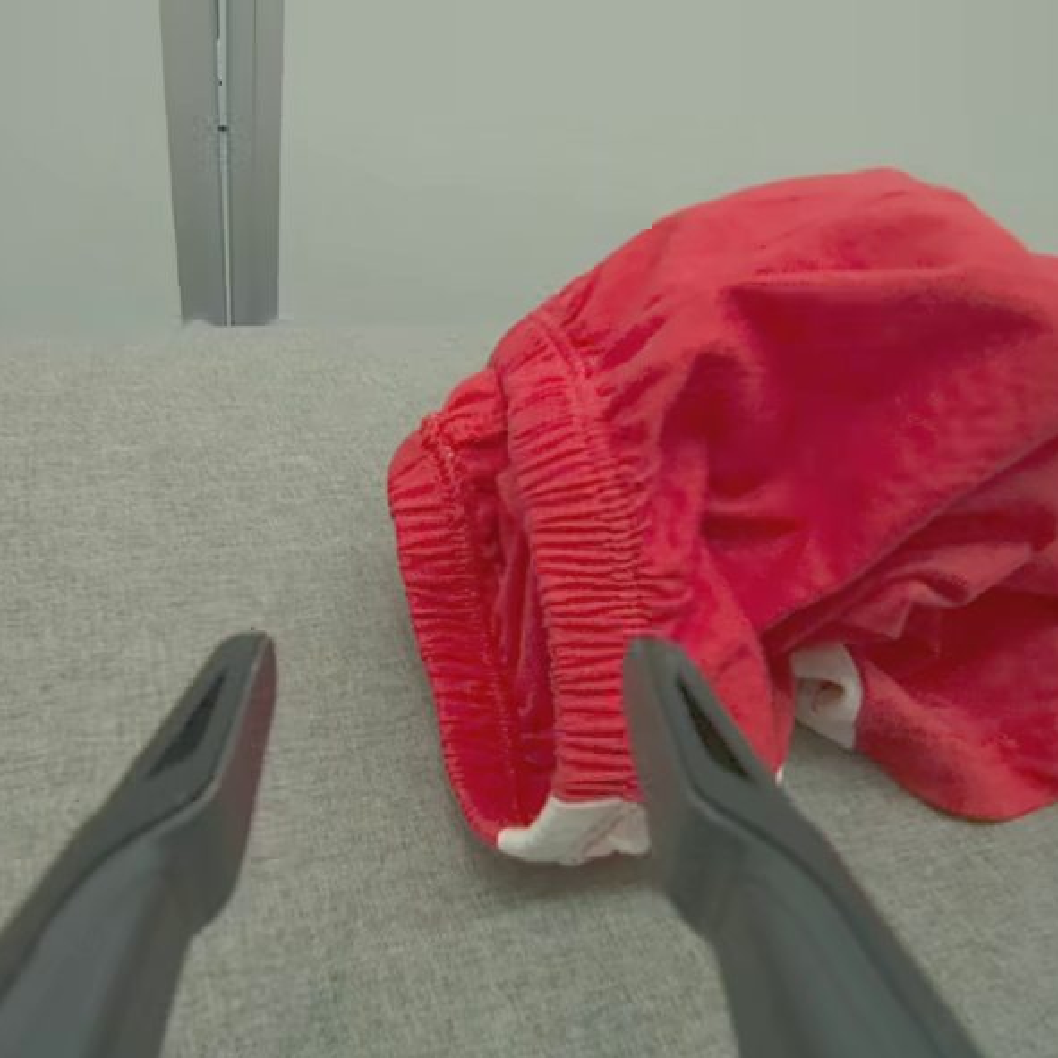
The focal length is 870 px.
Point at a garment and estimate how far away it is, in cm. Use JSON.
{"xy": [817, 484], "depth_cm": 15.0}
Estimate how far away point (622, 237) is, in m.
0.711
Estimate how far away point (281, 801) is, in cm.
17.6
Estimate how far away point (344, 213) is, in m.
0.640
